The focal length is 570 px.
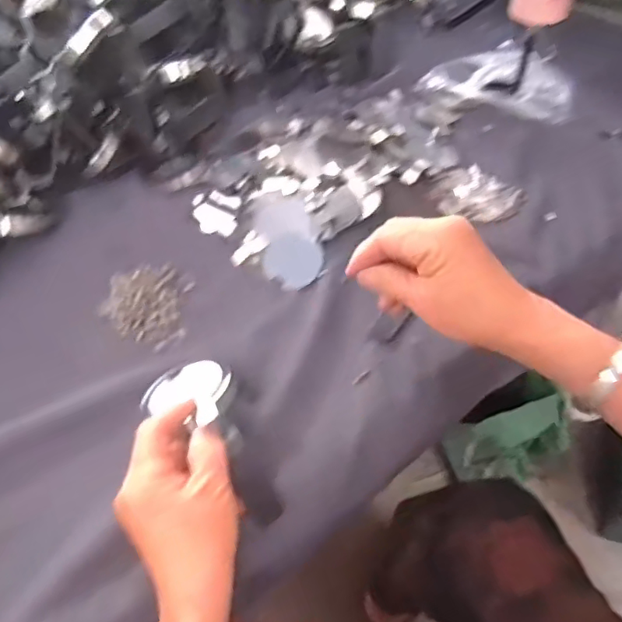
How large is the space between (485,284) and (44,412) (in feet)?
1.12

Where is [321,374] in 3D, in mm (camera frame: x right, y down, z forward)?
(8, 51, 453)

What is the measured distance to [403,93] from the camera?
663 mm

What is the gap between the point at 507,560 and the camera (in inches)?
17.00

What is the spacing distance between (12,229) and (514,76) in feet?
1.76

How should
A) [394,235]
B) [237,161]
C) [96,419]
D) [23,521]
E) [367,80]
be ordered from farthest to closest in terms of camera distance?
[367,80] > [237,161] > [96,419] > [23,521] > [394,235]

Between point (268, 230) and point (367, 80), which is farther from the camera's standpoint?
point (367, 80)

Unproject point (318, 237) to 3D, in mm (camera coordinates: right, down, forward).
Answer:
(7, -69, 527)

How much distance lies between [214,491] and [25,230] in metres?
0.35

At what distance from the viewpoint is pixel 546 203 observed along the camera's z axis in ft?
1.80

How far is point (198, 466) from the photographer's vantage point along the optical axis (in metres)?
0.35

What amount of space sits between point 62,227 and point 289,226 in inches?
9.42

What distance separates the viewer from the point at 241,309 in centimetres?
49.7

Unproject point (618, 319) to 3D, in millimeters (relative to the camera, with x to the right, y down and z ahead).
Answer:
(370, 10, 686)

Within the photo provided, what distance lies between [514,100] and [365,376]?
15.08 inches

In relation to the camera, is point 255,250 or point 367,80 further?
point 367,80

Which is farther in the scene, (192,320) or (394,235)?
(192,320)

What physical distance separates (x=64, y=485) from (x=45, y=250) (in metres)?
0.26

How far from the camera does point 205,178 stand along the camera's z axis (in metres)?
0.60

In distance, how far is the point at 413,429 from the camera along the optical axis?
1.479 feet

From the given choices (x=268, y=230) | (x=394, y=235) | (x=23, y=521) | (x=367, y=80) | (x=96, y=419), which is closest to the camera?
(x=394, y=235)

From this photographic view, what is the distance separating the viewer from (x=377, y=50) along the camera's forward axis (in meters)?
0.69

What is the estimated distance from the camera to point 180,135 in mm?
606
